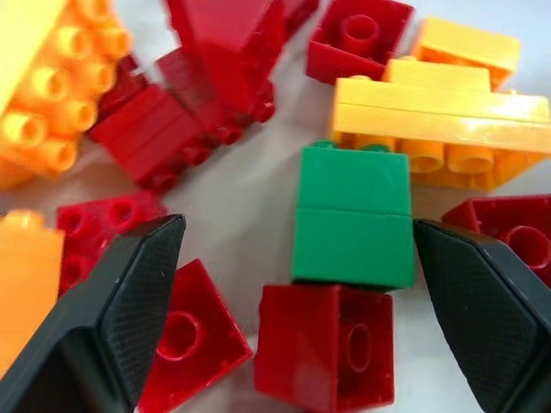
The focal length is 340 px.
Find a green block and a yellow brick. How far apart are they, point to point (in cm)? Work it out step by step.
Green block: at (345, 247), depth ≈ 8.9 cm
Yellow brick: at (444, 42), depth ≈ 10.6 cm
Gap across the image ≈ 7.2 cm
Depth gap = 10.6 - 8.9 = 1.7 cm
Total distance = √(gap across the image² + depth gap²) = √(7.2² + 1.7²) = 7.4 cm
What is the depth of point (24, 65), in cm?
8.9
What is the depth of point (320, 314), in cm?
8.5
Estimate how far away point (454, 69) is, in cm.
10.4
